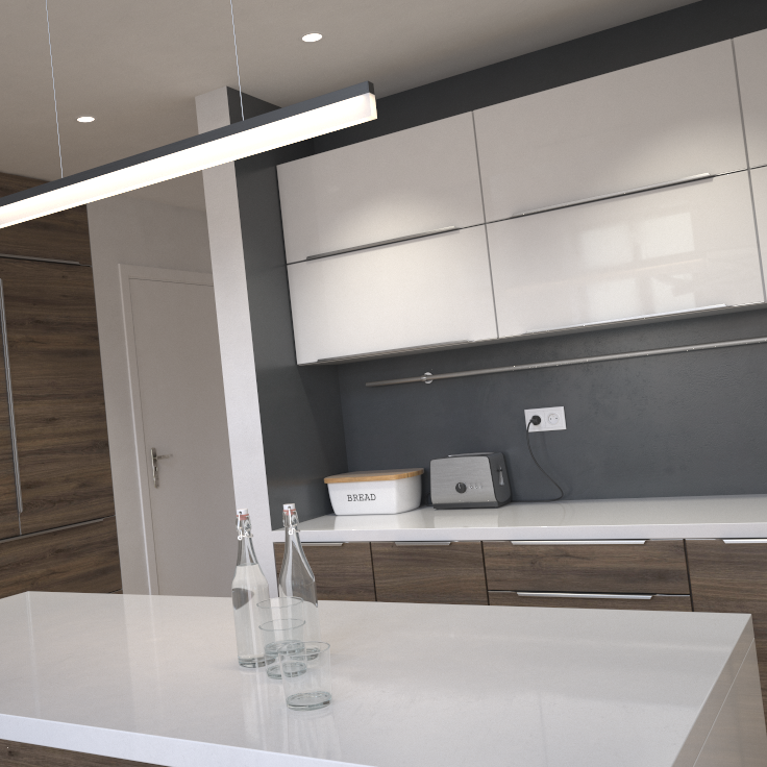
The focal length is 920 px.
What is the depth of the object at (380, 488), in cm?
363.7
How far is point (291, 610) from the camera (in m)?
1.408
